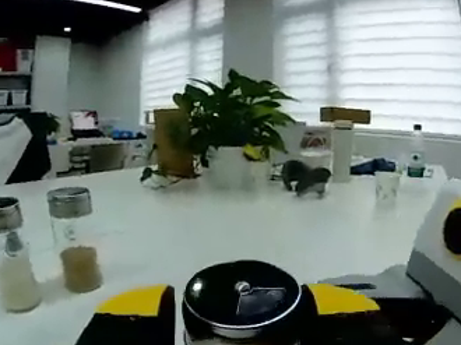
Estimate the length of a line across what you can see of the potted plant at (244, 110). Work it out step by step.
Actual span ≈ 33.4 cm
Opposite edges: (192, 154), (276, 84)
Span in pixels = √((276 − 192)² + (154 − 84)²) = 109 px
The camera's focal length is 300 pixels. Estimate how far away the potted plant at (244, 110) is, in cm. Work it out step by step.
Distance = focal length × actual span ÷ span in pixels = 300 × 33.4 ÷ 109 = 91.9 cm
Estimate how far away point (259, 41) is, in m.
2.718
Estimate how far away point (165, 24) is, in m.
3.688
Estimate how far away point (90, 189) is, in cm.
82.5
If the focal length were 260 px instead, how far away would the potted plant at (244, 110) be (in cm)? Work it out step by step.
Distance = focal length × actual span ÷ span in pixels = 260 × 33.4 ÷ 109 = 79.7 cm
